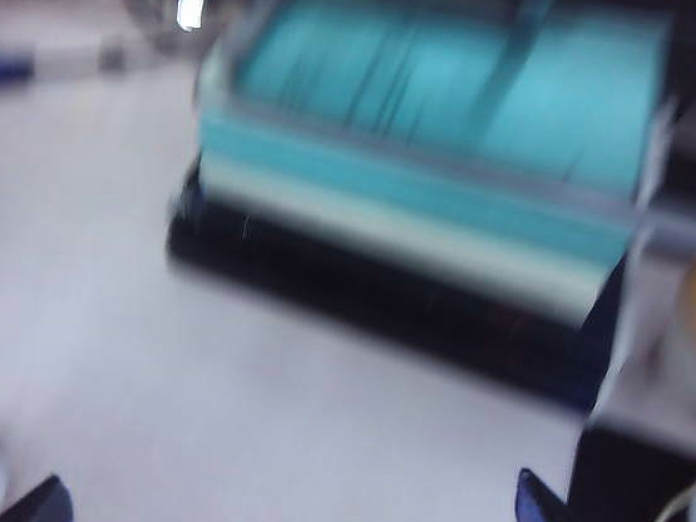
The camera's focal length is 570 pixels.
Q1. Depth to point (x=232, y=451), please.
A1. 33.6 cm

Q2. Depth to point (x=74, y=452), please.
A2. 33.7 cm

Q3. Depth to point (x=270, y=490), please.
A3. 32.4 cm

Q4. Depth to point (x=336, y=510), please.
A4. 31.7 cm

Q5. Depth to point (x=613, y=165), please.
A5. 32.8 cm

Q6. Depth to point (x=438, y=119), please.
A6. 35.2 cm

